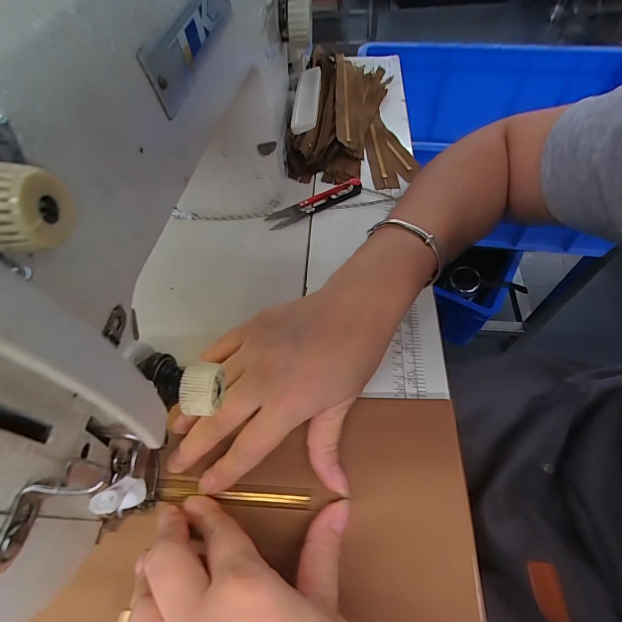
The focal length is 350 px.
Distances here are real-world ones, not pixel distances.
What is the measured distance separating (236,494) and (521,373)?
0.383 meters

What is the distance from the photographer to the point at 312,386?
0.199 m

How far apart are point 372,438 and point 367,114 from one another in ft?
1.262

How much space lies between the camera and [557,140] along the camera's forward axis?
0.256 metres

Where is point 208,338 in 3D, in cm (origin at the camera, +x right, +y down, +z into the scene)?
(-8.4, 2.3, 28.9)

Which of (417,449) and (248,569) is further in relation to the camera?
(417,449)

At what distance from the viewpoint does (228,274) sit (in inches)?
12.79

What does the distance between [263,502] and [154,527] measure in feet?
0.221

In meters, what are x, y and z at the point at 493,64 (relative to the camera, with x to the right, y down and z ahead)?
(0.360, -0.487, 0.697)

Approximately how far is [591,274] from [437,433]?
0.742 metres

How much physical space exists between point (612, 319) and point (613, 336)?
2.77 inches

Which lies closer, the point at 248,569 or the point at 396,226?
the point at 248,569

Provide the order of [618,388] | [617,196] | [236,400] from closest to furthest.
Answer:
[236,400], [617,196], [618,388]

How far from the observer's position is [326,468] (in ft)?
0.716

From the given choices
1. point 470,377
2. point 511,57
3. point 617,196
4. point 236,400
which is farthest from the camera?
point 511,57

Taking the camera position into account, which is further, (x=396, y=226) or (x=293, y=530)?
(x=396, y=226)

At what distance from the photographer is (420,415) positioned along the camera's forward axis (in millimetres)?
247

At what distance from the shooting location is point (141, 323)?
29.6 cm

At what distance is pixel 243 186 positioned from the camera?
13.17 inches

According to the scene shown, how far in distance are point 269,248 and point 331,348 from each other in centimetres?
16.4

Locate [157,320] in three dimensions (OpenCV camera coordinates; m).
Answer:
(-0.130, 0.008, 0.298)

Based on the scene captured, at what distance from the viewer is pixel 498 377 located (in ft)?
1.458

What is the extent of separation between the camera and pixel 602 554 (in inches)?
10.96
